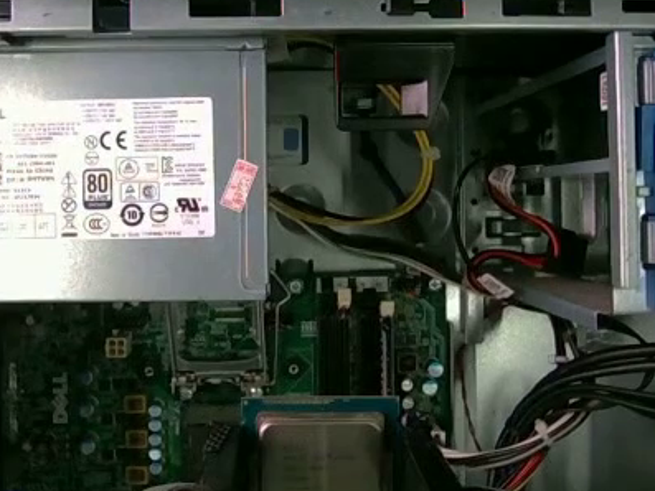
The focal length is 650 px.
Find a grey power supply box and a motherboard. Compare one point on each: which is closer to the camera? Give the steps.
Grey power supply box: at (55, 170), depth ~ 19.8 cm
Motherboard: at (121, 392), depth ~ 33.8 cm
Depths: 19.8 < 33.8
Closer to the camera: grey power supply box
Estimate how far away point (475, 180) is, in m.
0.35
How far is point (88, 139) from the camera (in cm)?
19.8
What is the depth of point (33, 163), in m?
0.20
